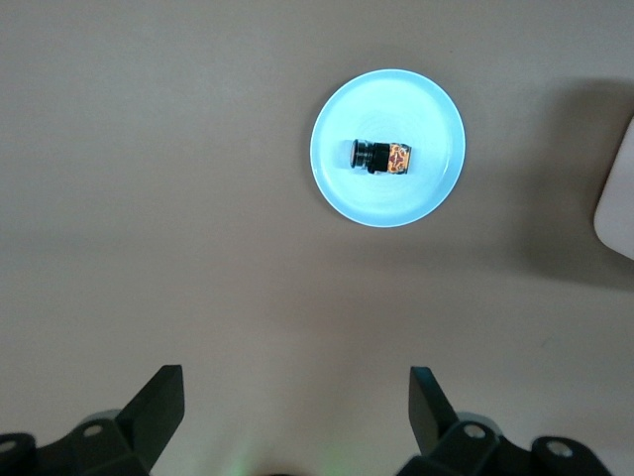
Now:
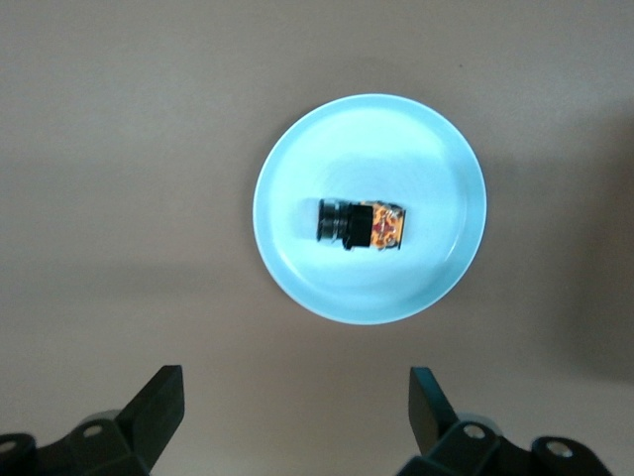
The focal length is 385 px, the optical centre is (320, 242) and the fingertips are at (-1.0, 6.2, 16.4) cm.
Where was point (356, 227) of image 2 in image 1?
[378, 158]
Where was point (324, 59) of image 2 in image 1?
[360, 45]
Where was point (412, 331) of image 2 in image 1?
[413, 237]
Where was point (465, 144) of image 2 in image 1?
[452, 105]
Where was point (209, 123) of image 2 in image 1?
[281, 87]
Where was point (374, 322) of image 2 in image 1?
[389, 226]
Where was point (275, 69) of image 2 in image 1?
[327, 51]
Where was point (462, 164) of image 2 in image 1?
[450, 119]
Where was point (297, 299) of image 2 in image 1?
[337, 209]
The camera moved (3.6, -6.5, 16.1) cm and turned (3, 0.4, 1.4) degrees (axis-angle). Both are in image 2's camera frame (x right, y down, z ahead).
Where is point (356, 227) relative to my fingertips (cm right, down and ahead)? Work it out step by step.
Same point in image 1: (378, 158)
Lens distortion: small
Corrected for the turn = (378, 158) rotated by (-3, -0.4, -1.4) degrees = (373, 178)
Disparity in y = 178 − 227 = -49 px
Pixels from centre = 178 − 242 = -64 px
Depth = (focal length × move down − pixels from centre × move ahead) / disparity = (385 × (-6.5) − (-64) × 16.1) / (-49) = (-2502.5 − (-1030.4)) / (-49) = -1472.1 / (-49) = 30.0 cm
Right of the camera = (x − centre x) × depth / focal length = (356 − 320) × 30.0 / 385 = 2.8 cm
Down from the camera = (y − centre y) × depth / focal length = (227 − 242) × 30.0 / 385 = -1.2 cm
Offset = (right, down, depth) − fingertips = (2.8, -1.2, 30.0) − (-1.0, 6.2, 16.4) = (3.8, -7.4, 13.6) cm
If I closed now, would that point be between the fingertips? no
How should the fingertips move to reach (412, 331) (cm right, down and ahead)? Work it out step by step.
Same point in image 1: (413, 237)
Lens distortion: small
Corrected for the turn = (413, 237) rotated by (-3, -0.4, -1.4) degrees = (410, 255)
Disparity in y = 255 − 331 = -76 px
Pixels from centre = 255 − 242 = 13 px
Depth = (focal length × move down − pixels from centre × move ahead) / disparity = (385 × (-6.5) − 13 × 16.1) / (-76) = (-2502.5 − 209.3) / (-76) = -2711.8 / (-76) = 35.7 cm
Right of the camera = (x − centre x) × depth / focal length = (412 − 320) × 35.7 / 385 = 8.5 cm
Down from the camera = (y − centre y) × depth / focal length = (331 − 242) × 35.7 / 385 = 8.3 cm
Offset = (right, down, depth) − fingertips = (8.5, 8.3, 35.7) − (-1.0, 6.2, 16.4) = (9.5, 2.1, 19.3) cm
If I closed now, would that point be between the fingertips? no
